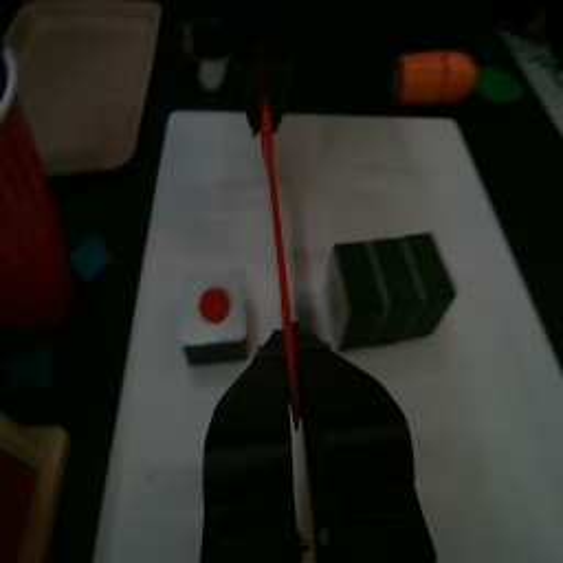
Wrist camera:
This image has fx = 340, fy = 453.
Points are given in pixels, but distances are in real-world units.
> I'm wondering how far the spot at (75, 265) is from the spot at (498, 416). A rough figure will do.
27 cm
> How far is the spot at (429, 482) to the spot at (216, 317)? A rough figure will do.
13 cm
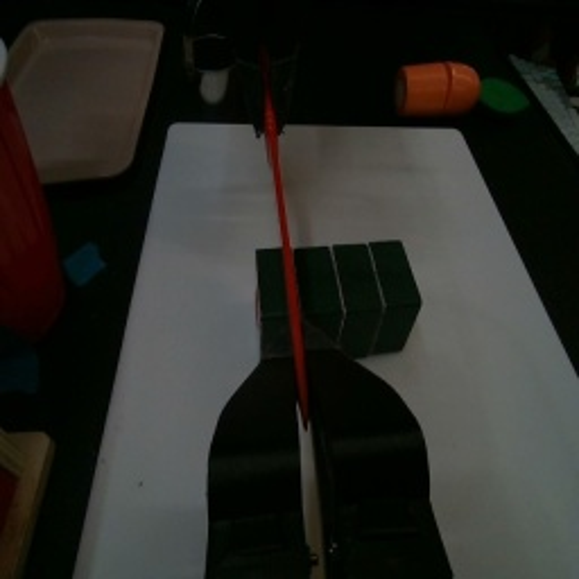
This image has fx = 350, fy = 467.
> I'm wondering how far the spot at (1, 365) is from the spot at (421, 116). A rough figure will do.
34 cm
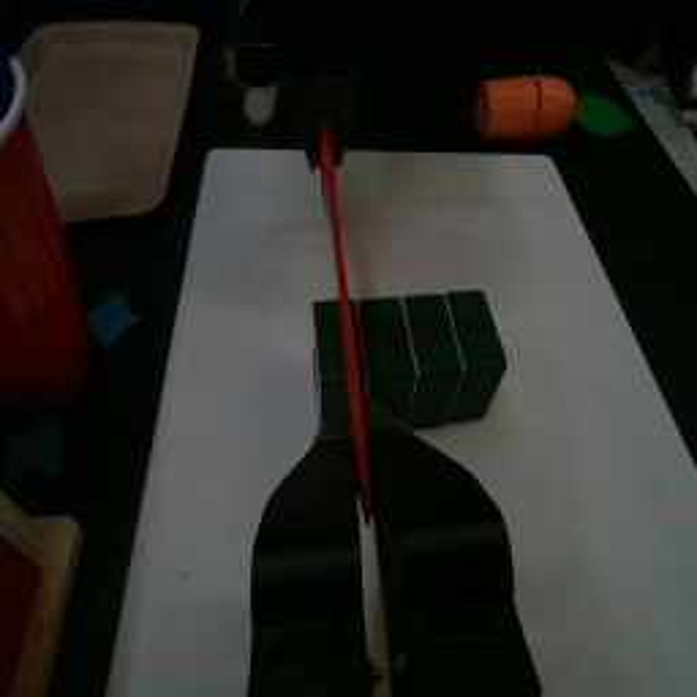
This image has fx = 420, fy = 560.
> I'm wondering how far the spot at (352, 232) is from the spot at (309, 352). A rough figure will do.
9 cm
